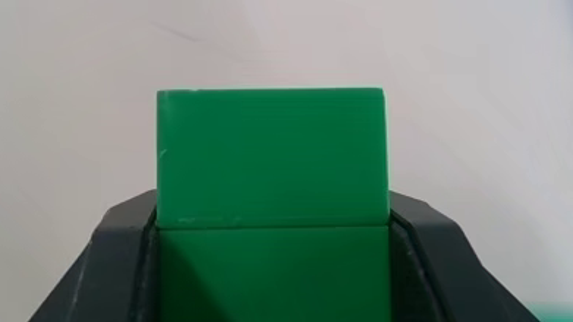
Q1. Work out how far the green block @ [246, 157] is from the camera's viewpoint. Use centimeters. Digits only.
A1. 8.0

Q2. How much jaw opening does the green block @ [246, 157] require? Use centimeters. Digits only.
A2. 1.9

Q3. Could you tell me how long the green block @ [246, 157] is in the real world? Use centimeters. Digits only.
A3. 3.2

